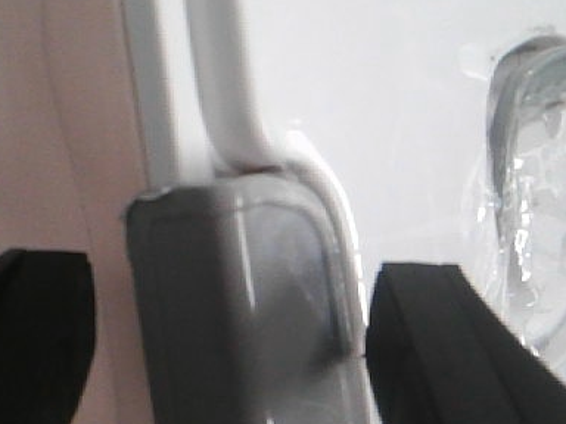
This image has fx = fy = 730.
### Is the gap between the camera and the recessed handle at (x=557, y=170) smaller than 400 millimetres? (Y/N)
Y

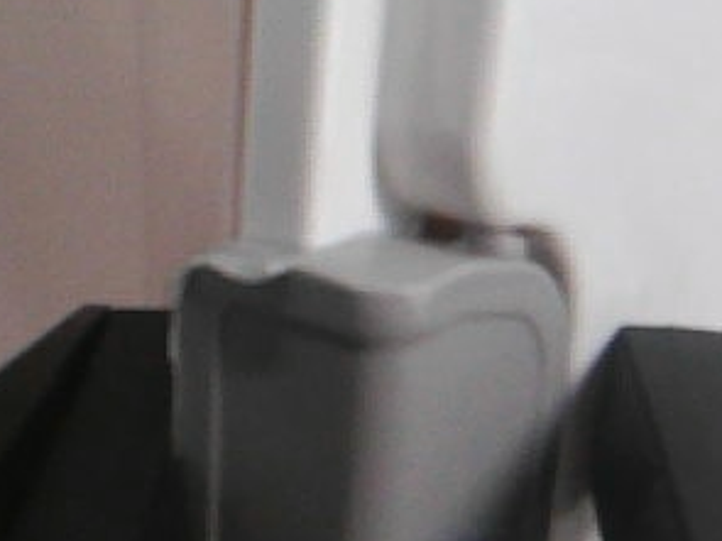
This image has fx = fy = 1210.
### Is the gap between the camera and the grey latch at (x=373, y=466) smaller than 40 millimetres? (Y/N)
N

